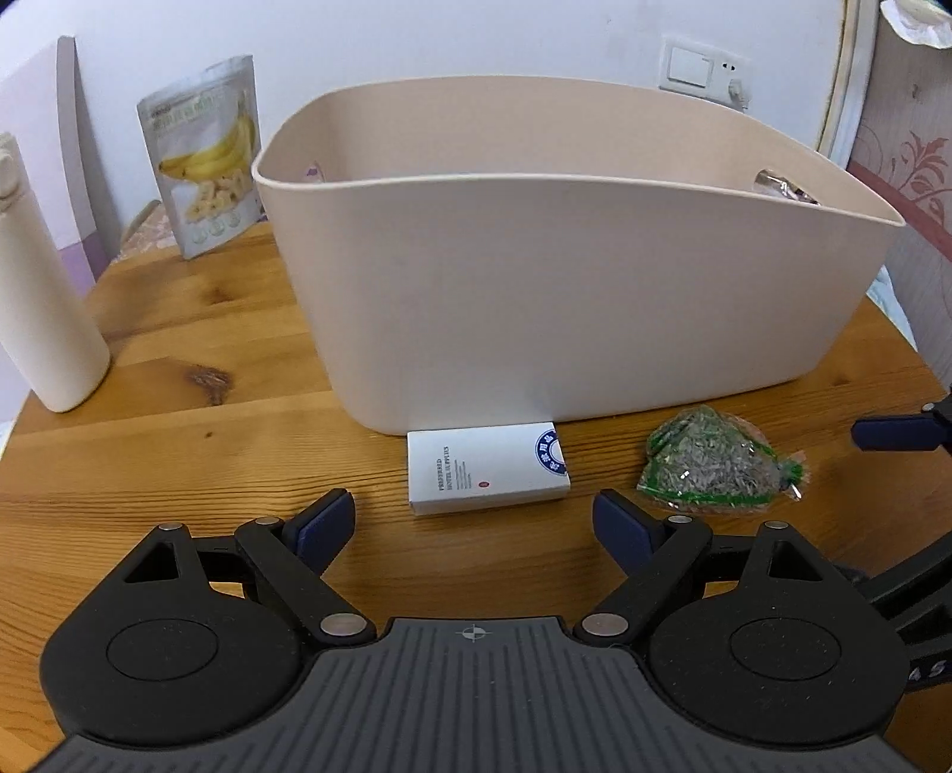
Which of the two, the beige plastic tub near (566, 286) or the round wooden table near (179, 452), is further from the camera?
the round wooden table
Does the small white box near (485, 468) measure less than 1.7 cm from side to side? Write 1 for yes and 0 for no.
0
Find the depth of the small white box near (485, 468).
16.6 cm
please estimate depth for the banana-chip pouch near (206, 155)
27.2 cm
